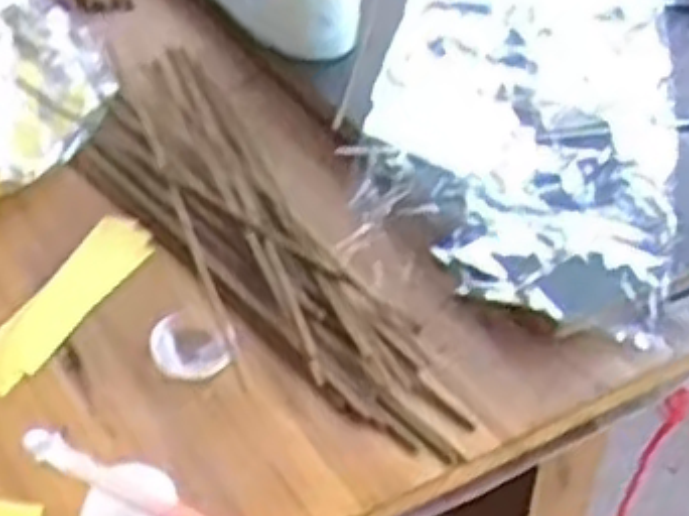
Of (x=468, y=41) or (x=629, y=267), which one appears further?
(x=468, y=41)

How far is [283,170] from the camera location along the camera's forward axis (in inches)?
26.93

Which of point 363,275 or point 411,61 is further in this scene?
point 411,61

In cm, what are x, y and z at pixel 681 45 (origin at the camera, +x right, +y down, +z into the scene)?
(22.7, -14.3, 81.3)

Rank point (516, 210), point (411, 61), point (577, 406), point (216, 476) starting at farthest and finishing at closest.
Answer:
point (411, 61) → point (516, 210) → point (577, 406) → point (216, 476)

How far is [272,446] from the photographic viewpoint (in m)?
0.53

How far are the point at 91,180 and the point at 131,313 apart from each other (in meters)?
0.11

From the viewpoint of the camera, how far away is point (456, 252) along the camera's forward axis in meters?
0.60

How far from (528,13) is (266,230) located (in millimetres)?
264

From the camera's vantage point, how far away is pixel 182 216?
633mm

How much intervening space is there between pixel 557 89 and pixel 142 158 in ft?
0.81

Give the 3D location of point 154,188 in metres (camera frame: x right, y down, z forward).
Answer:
(-0.101, -0.037, 0.648)

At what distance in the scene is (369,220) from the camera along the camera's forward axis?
627 millimetres

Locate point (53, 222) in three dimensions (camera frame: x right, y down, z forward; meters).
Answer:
(-0.151, -0.018, 0.635)

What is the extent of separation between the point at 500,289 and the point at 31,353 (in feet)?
0.73

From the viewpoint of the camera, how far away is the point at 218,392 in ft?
1.80

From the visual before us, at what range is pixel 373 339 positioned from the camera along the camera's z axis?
576 mm

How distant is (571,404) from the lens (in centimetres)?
56.7

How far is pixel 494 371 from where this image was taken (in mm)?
576

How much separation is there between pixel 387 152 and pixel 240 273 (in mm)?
103

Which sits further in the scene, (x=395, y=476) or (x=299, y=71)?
(x=299, y=71)

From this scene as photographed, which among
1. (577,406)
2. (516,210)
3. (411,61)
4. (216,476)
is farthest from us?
(411,61)

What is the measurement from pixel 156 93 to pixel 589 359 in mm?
310
